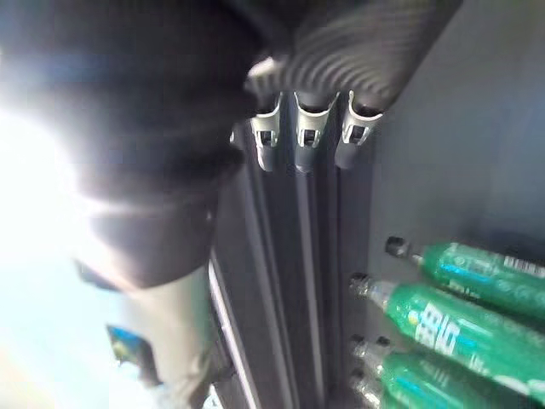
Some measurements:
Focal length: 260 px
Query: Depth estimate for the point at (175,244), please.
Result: Roughly 6.5 centimetres.
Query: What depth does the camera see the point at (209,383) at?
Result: Somewhere near 9.5 centimetres.
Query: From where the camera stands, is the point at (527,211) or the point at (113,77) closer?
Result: I'd say the point at (113,77).
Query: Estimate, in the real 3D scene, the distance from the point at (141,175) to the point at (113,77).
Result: My estimate is 1.8 centimetres.
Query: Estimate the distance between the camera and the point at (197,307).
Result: Around 7.9 centimetres.
